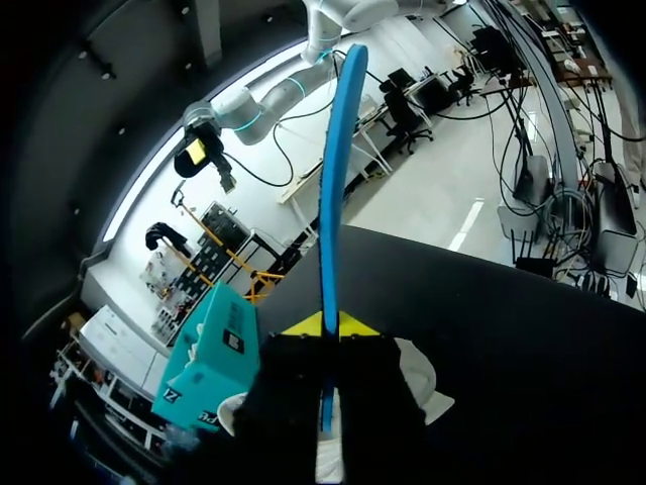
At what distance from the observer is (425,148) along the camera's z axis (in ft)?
8.61

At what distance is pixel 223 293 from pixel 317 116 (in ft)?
10.51

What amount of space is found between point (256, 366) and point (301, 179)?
2.70 meters

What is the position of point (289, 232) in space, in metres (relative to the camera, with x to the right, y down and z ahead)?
(-0.575, -0.080, 3.181)

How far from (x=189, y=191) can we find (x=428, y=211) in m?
3.03

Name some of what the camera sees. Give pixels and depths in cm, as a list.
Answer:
- insole (338, 182): 7.9 cm
- shoe (419, 379): 13.4 cm

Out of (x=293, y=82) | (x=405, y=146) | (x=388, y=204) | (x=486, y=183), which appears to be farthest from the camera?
(x=405, y=146)

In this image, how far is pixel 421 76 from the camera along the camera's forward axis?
10.075 ft

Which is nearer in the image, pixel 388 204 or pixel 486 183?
pixel 486 183

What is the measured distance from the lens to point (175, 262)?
2571mm

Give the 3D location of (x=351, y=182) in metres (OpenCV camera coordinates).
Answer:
(0.404, -0.922, 3.428)

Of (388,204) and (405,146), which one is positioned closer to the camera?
(388,204)

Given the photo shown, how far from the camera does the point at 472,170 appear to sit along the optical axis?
1.55 m

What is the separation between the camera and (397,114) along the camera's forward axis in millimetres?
2547

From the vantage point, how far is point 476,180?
1432 mm

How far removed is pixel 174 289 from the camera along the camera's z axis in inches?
101.86

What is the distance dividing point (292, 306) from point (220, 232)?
2.37 meters

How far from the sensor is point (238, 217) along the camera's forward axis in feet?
9.41
